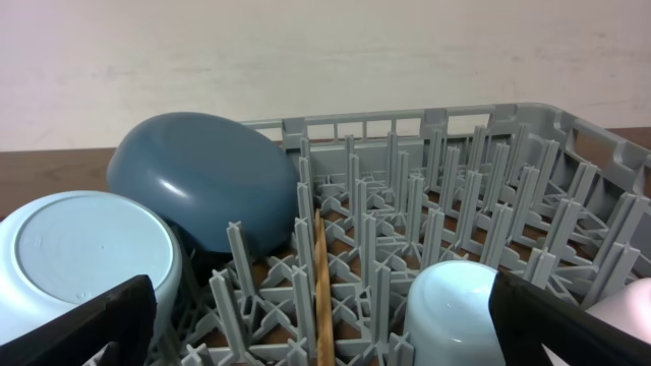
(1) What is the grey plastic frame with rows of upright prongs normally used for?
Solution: It is used for holding washed dishes while they drain and dry.
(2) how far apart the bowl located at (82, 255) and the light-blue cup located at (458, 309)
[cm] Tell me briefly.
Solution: They're about 20.4 cm apart.
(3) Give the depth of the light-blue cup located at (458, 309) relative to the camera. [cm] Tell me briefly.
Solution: Maybe 15.9 cm.
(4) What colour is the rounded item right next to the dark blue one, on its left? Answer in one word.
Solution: White
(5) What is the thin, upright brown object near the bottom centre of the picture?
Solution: A wooden stick, like a chopstick
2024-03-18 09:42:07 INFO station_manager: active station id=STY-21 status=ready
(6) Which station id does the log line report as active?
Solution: STY-21
